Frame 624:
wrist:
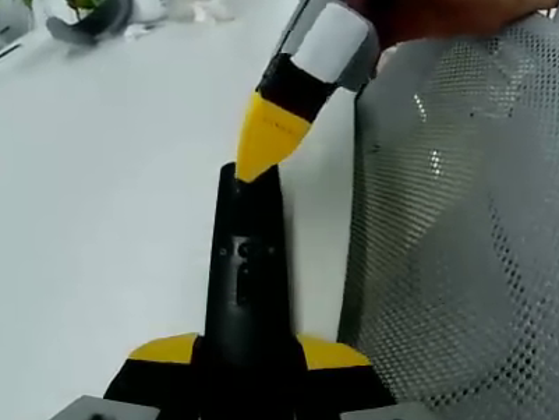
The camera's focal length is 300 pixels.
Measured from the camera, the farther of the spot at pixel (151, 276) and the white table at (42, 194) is the white table at (42, 194).
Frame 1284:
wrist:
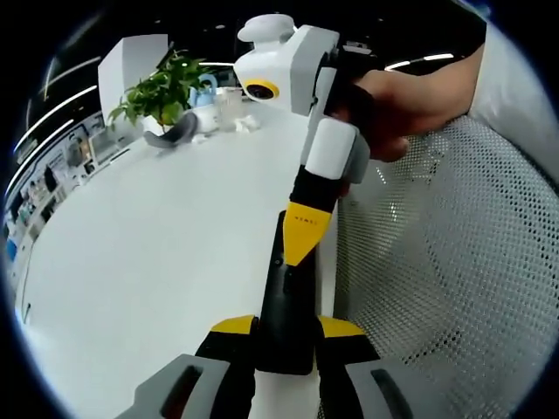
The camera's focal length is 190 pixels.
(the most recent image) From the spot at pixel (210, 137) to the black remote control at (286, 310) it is 516 millimeters.
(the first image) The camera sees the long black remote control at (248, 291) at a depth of 118 millimeters.
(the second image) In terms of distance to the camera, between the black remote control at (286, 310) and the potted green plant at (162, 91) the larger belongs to the potted green plant.
